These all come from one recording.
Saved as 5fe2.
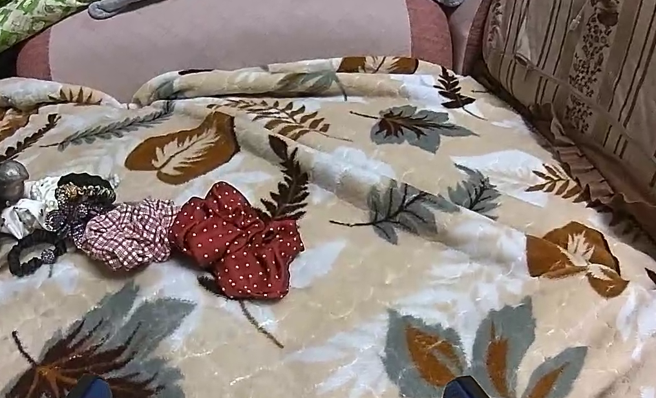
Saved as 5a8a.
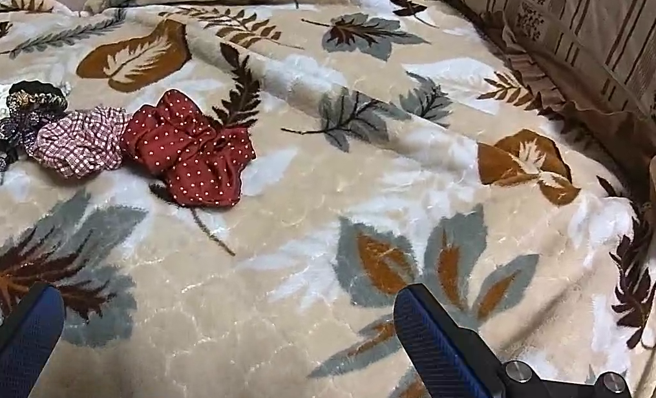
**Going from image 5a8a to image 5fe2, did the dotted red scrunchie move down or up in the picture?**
down

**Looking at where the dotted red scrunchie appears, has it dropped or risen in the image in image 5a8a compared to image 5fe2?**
risen

